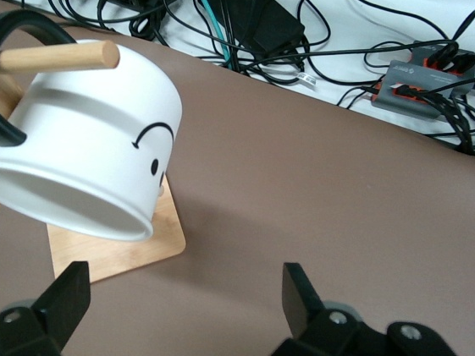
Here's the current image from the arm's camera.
Query: Compute the distance between the fingertips and the mug @ 77,161.
a: 7.9 cm
b: 4.4 cm
c: 2.5 cm
Result: a: 7.9 cm
